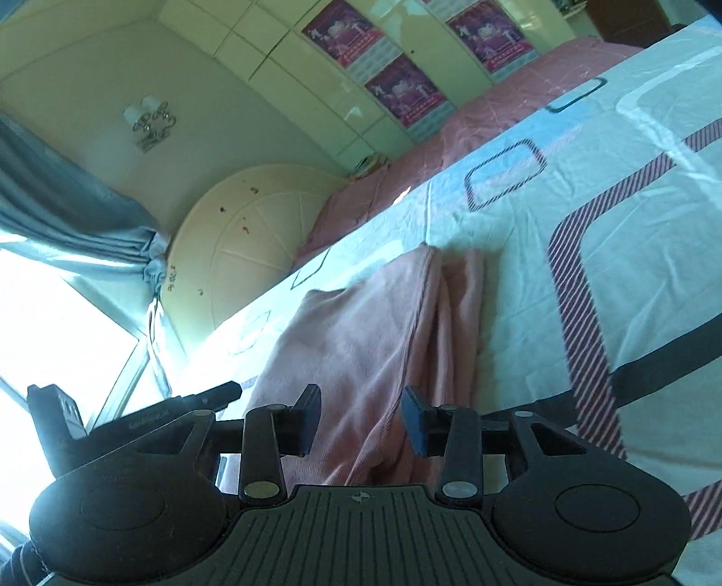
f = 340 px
Q1. Let me know the depth of point (436,237). [metres] Number only.
A1. 0.381

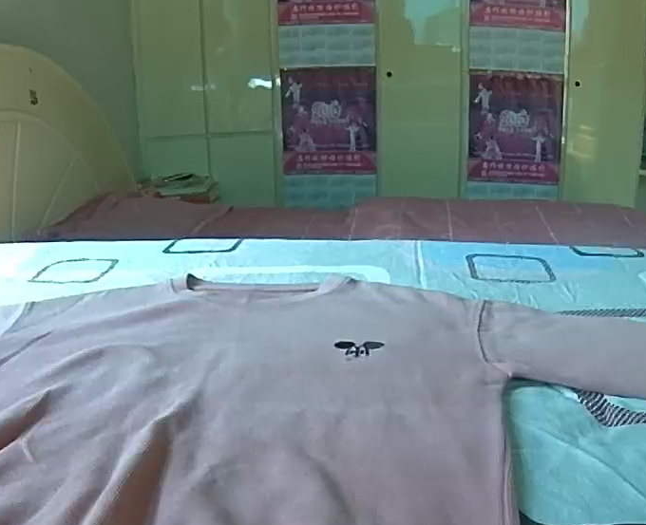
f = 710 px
Q2. Let me know the depth of point (447,119). [metres] Number only.
A2. 2.893

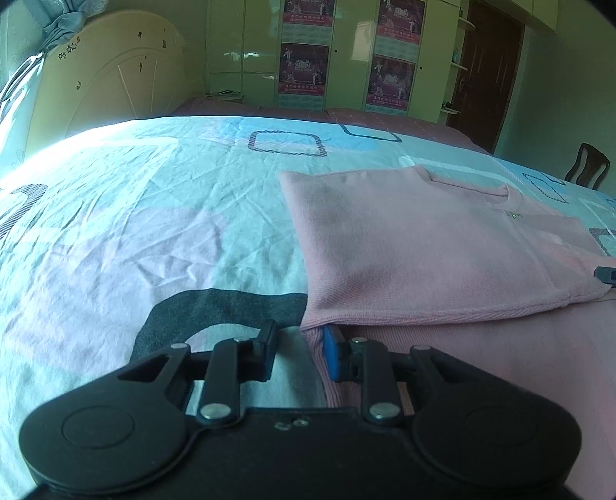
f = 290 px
Q3. Let me know the depth of point (464,132). [metres] Number only.
A3. 2.757

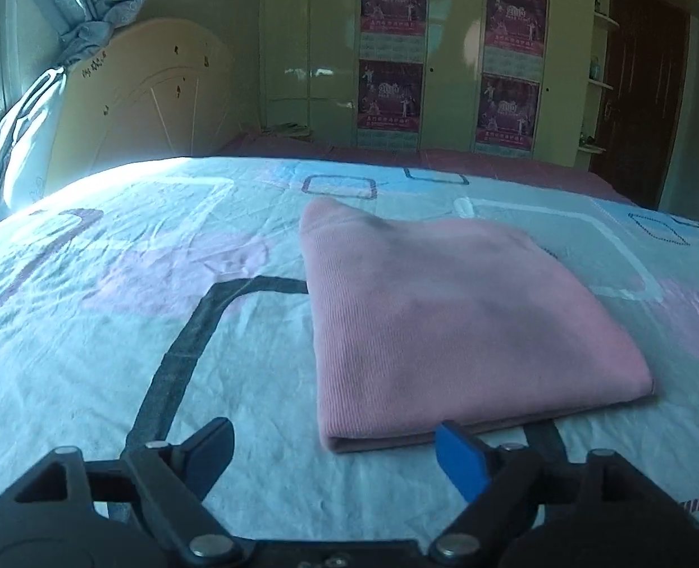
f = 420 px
Q4. Let me know the depth of point (512,410). [metres] Number only.
A4. 0.226

